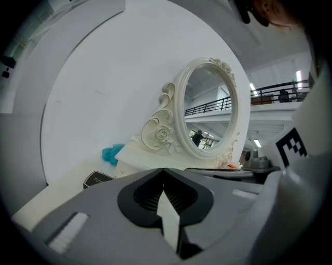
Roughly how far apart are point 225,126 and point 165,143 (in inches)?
18.45

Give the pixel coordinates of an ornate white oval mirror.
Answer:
(207,110)

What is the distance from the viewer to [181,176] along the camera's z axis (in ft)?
0.272

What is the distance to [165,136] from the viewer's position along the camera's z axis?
12.48 inches

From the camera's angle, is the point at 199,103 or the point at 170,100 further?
the point at 199,103

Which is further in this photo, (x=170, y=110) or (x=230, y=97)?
(x=230, y=97)

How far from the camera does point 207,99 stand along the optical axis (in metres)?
0.425

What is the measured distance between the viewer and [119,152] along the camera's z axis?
8.25 inches

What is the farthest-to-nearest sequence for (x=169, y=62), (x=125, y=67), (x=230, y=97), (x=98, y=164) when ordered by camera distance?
(x=230, y=97) → (x=169, y=62) → (x=125, y=67) → (x=98, y=164)

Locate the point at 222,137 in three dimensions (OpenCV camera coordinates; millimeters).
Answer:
(404, 40, 469)

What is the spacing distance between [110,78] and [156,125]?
32.1cm

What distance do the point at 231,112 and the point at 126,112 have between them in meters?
0.708

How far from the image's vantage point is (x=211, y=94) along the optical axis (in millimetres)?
430

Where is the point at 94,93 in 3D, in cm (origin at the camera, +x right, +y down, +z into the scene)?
(-32.8, -18.5, 27.7)

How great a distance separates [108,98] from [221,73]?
0.723m

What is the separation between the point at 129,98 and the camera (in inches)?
12.75

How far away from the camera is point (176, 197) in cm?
7.8

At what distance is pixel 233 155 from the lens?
489 millimetres

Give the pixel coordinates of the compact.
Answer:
(97,179)
